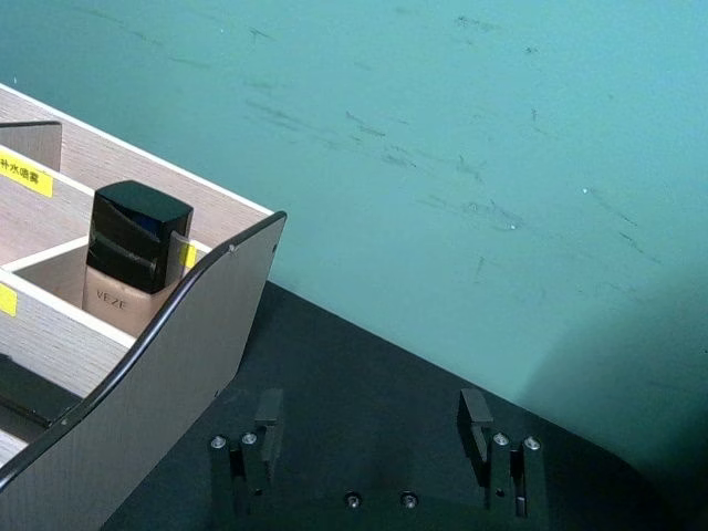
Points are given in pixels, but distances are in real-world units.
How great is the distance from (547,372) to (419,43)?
319 millimetres

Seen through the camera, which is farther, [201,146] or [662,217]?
[201,146]

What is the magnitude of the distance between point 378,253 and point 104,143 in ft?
0.810

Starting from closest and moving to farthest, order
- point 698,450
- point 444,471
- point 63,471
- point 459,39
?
1. point 63,471
2. point 444,471
3. point 459,39
4. point 698,450

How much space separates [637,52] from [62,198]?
0.390 metres

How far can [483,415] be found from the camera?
5.81 inches

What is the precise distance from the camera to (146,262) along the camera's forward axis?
0.658 ft

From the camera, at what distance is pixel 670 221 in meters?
0.342

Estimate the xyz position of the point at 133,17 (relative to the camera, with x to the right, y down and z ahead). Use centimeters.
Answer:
(-21.0, -24.0, 41.6)

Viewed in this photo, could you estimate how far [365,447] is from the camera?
0.307 m

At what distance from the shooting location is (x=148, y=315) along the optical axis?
21.4 cm

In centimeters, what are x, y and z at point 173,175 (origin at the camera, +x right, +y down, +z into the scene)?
(-11.2, -5.7, 27.3)

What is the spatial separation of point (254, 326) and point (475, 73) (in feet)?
0.915

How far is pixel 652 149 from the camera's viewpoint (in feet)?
1.079

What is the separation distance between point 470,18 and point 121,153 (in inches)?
10.80

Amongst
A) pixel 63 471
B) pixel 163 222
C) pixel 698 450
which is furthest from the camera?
pixel 698 450

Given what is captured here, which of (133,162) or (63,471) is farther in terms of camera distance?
(133,162)

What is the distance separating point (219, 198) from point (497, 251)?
9.72 inches

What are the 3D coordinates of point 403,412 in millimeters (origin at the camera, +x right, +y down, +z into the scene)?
(42, 118, 352)

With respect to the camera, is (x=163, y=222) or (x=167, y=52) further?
(x=167, y=52)

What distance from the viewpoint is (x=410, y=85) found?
1.197ft

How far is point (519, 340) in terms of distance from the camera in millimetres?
414

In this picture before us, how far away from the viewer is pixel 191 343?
0.214m
